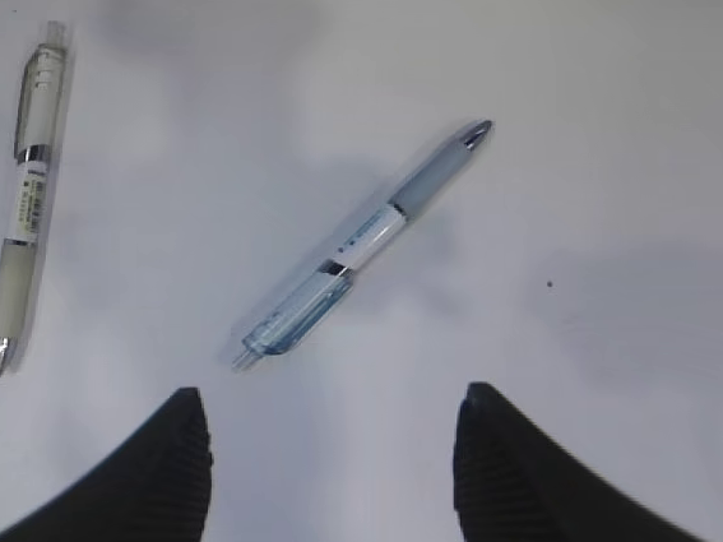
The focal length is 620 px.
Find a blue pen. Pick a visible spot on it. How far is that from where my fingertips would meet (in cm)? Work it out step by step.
Where the fingertips would meet: at (328, 402), depth ≈ 12.1 cm
Blue pen: at (358, 245), depth ≈ 25.2 cm
Forward = object depth - fingertip depth = 25.2 - 12.1 = 13.1 cm
Right of the fingertips ≈ 1.1 cm
Down from the fingertips ≈ -3.6 cm
Distance = √(forward² + right² + down²) = √(13.1² + 1.1² + (-3.6)²) = 13.6 cm
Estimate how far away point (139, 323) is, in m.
0.259
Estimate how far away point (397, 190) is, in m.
0.264
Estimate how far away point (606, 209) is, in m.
0.263
